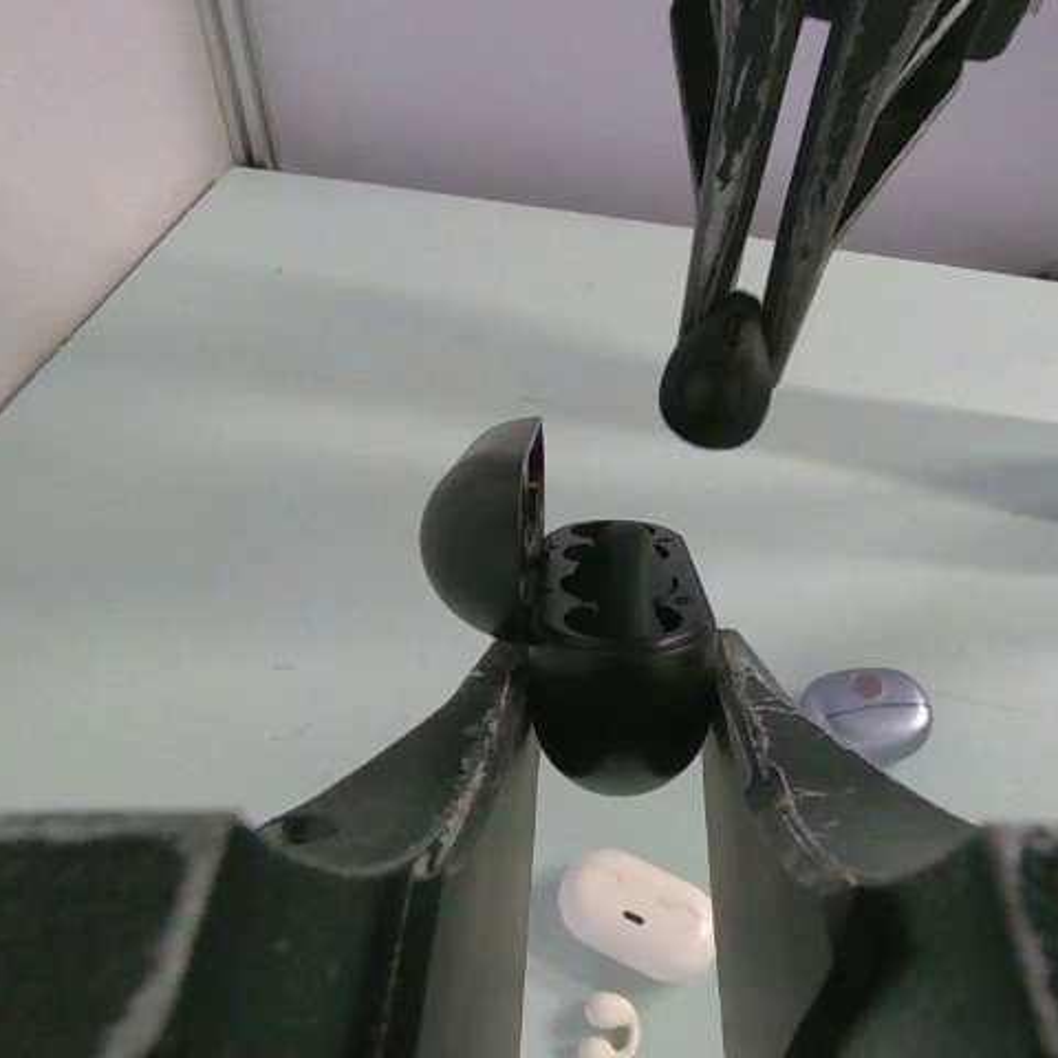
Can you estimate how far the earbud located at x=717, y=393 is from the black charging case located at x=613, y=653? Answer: It comes to 4.4 centimetres.
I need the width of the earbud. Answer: I'd estimate 1.5 centimetres.
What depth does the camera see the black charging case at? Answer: 11.2 centimetres.
